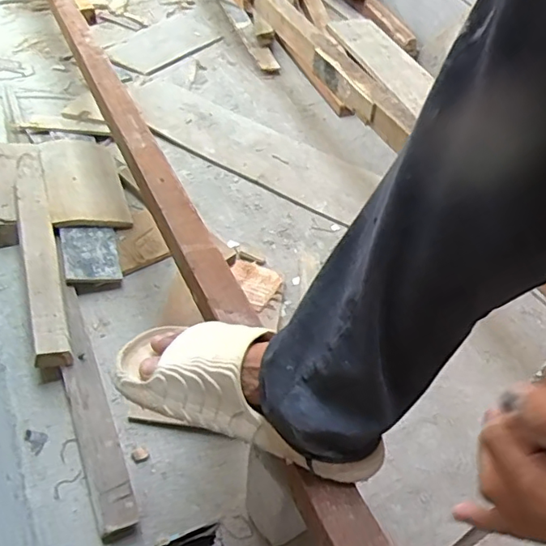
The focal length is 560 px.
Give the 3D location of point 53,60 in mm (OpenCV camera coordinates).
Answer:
(-666, -646, 1696)

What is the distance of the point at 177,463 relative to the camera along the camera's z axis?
0.833 metres

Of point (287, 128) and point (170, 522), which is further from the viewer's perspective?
point (287, 128)

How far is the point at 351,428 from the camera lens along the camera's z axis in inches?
20.26

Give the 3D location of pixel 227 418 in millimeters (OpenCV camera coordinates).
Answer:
(-45, 144, 553)

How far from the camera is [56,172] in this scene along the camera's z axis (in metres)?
1.186

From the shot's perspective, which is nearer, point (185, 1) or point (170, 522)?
point (170, 522)

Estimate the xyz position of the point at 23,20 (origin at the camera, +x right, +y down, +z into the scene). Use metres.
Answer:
(-0.857, -0.868, 1.919)

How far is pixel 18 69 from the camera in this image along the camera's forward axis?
165.9 cm

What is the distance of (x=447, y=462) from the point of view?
2.846 ft

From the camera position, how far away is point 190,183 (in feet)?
4.306

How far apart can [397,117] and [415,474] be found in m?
0.660

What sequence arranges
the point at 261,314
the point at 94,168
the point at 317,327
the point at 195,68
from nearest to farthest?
the point at 317,327 < the point at 261,314 < the point at 94,168 < the point at 195,68

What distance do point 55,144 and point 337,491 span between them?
3.486 ft

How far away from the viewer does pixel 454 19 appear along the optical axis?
1685 mm

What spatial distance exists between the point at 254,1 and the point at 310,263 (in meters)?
0.848

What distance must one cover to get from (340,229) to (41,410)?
69.2 centimetres

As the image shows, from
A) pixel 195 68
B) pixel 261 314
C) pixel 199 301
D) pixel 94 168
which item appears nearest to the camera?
pixel 199 301

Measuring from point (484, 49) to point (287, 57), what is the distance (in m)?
1.416

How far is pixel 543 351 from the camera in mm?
1100

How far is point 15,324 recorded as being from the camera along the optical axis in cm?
98.6

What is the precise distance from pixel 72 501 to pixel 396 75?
1325 millimetres

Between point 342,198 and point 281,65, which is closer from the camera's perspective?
point 342,198
